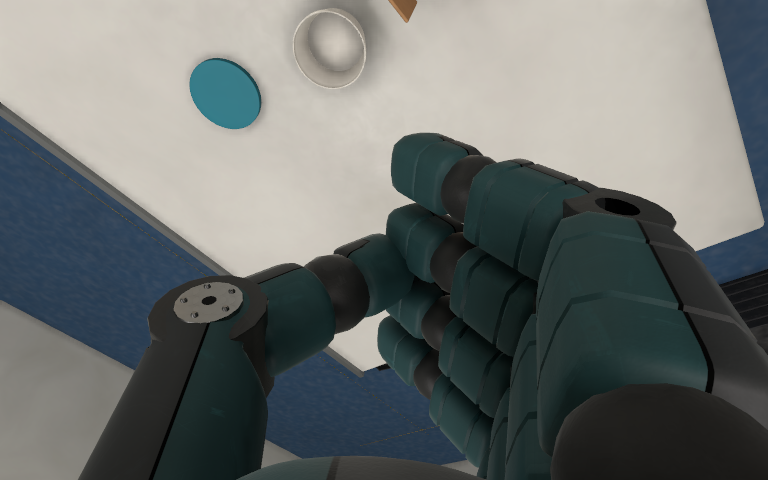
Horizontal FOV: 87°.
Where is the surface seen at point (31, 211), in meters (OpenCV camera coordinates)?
(-1.762, -0.142, 2.023)

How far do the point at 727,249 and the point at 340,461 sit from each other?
2.332 metres

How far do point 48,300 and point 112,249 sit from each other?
795mm

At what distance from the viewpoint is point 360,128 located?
0.660m

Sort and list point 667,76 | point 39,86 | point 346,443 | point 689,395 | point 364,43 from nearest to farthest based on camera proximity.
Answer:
point 689,395
point 364,43
point 667,76
point 39,86
point 346,443

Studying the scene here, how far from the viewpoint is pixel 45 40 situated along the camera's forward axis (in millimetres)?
612

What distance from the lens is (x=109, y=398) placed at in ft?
9.133

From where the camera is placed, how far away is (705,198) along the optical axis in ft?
2.259

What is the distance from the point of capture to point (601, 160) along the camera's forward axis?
2.165 ft

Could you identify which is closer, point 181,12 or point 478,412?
point 478,412

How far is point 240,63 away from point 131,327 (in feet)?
8.526

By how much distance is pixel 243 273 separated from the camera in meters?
0.916

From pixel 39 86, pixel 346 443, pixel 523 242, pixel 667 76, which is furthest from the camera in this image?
pixel 346 443

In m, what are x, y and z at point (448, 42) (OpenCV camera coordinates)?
(0.090, -0.276, 0.565)

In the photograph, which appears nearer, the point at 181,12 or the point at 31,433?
the point at 181,12

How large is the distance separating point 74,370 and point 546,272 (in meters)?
3.453

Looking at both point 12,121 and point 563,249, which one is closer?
point 563,249

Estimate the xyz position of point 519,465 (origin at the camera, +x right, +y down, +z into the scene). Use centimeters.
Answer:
(2.5, 4.2, 7.5)

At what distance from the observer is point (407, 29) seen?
55.8cm

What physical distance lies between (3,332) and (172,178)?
2.692 m

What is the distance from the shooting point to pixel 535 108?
0.614 metres

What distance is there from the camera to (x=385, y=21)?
554 millimetres

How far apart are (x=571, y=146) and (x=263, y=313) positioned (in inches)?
25.72
